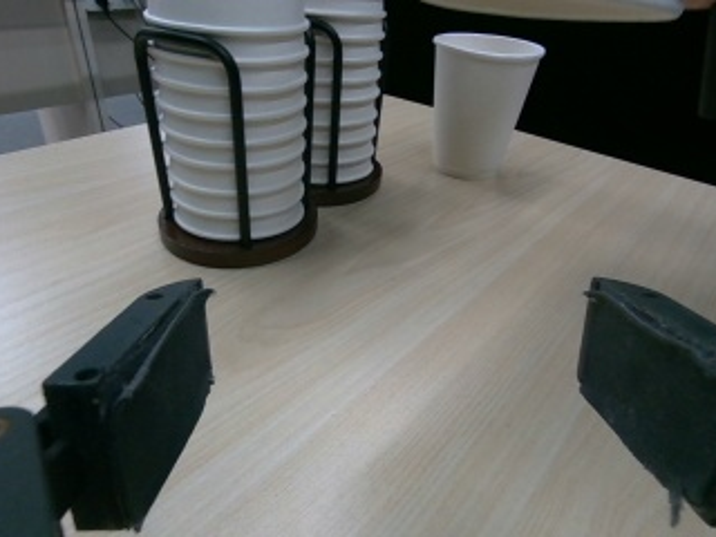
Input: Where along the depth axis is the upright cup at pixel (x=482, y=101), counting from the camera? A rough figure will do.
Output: About 15 in
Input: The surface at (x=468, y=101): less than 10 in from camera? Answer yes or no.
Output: No
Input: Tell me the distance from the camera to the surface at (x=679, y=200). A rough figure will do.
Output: About 16 in
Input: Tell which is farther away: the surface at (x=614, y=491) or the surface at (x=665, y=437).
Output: The surface at (x=614, y=491)
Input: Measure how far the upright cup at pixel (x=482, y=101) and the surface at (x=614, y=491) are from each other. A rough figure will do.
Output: About 11 in
